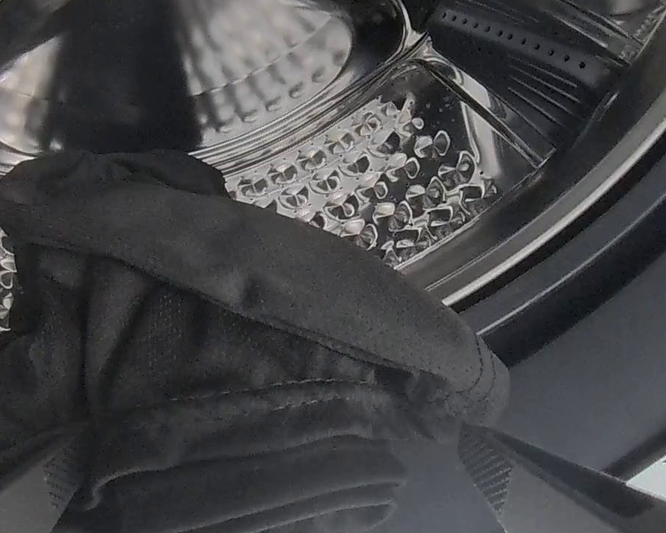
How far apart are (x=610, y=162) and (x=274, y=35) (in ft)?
0.808

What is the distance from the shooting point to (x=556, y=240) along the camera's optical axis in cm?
12.6

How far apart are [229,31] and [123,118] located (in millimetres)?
105

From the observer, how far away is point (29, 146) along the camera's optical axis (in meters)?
0.230

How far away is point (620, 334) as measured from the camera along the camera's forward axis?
11.2cm

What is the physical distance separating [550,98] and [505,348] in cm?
16.3

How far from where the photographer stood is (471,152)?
264 mm

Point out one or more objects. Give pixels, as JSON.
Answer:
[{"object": "black garment", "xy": [212, 323]}]

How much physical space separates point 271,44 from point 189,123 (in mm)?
93

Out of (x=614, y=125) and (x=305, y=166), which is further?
(x=305, y=166)

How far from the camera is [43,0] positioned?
155 mm

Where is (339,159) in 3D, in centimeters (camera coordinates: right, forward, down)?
(0.6, 30.8, -8.7)

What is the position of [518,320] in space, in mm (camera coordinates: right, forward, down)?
(63, 126, 18)

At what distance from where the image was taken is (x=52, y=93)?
0.692ft

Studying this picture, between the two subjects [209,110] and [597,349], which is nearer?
[597,349]

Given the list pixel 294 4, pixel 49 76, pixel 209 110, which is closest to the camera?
pixel 49 76

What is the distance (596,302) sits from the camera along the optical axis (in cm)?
11.6

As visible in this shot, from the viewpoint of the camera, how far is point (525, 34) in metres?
0.201
